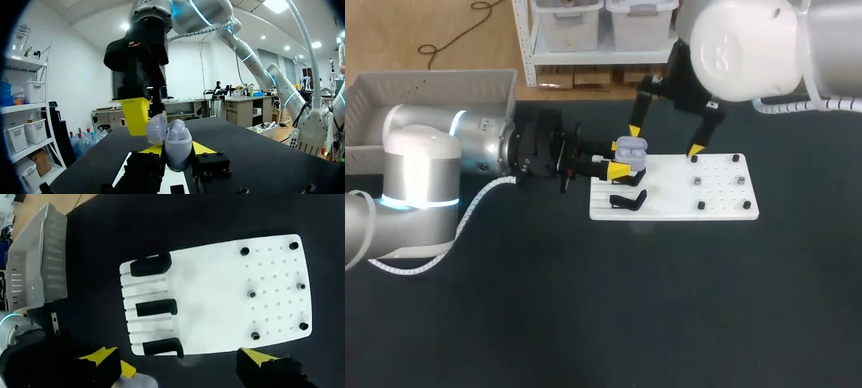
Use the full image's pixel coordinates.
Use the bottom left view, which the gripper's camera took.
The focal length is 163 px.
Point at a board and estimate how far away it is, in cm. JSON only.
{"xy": [210, 294], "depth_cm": 22.5}
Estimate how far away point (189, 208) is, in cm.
23.4
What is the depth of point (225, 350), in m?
0.223
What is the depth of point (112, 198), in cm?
26.7
